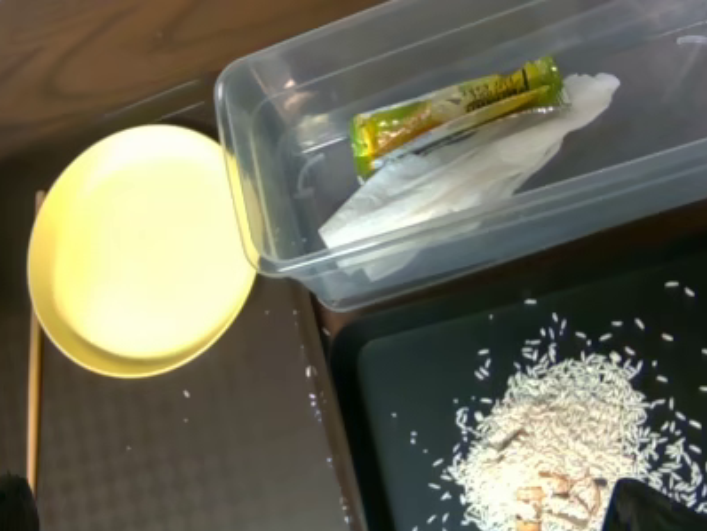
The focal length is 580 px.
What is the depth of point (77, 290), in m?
0.44
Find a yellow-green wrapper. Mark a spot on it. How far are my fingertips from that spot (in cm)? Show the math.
Where the fingertips would meet: pixel (311, 528), depth ≈ 9.5 cm
Yellow-green wrapper: pixel (386, 126), depth ≈ 37.5 cm
Ahead = object depth − fingertip depth = 37.5 − 9.5 = 28.0 cm
Right of the fingertips ≈ 4.8 cm
Down from the fingertips ≈ -15.9 cm
Distance = √(ahead² + right² + down²) = √(28.0² + 4.8² + (-15.9)²) = 32.6 cm
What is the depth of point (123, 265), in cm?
43.4
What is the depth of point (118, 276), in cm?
43.4
